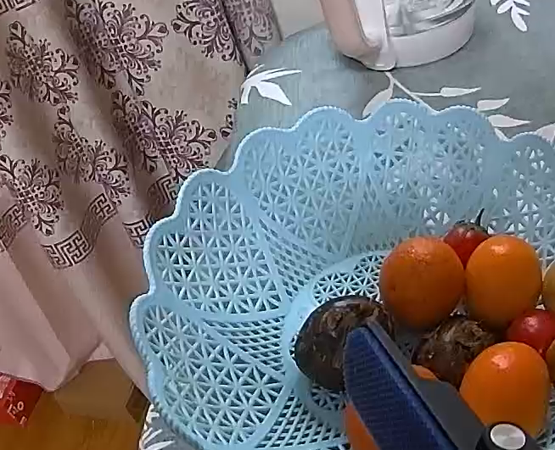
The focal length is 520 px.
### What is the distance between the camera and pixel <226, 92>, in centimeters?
65.5 centimeters.

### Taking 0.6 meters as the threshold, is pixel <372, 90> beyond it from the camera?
No.

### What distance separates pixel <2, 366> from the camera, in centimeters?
114.1 centimeters.

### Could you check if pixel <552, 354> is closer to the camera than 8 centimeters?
No.

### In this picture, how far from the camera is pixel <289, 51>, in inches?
20.7 inches.

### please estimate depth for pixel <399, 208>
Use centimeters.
28.1 centimeters.

